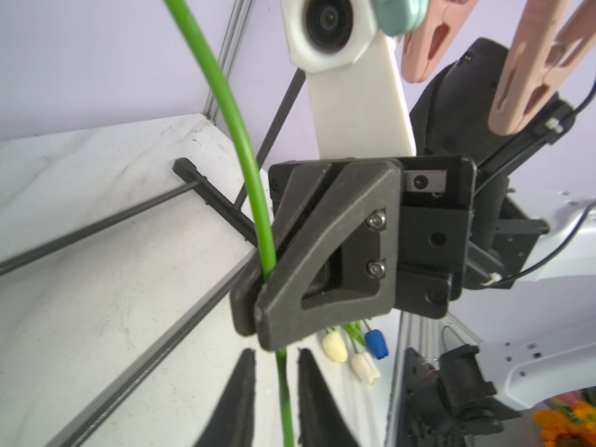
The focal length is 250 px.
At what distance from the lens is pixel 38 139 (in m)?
0.377

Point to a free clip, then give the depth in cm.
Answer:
(548,65), 12.3 cm

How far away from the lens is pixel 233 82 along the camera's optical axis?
685 mm

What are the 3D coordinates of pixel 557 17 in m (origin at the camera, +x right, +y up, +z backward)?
(0.103, 0.077, -0.108)

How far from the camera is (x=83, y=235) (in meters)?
0.322

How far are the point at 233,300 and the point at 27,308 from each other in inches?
13.27

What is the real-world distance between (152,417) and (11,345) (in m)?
0.156

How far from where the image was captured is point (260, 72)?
2.107ft

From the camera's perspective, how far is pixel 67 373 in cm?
24.2

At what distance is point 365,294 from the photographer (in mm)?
113

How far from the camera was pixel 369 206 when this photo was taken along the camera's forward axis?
0.099 metres

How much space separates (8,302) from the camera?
9.76 inches

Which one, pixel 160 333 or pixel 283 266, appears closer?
pixel 283 266

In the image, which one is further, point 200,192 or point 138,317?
point 200,192

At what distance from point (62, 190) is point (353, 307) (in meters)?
0.458

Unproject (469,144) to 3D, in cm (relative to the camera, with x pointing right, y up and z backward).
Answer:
(10.9, 4.7, -16.8)

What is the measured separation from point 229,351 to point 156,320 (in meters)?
0.105
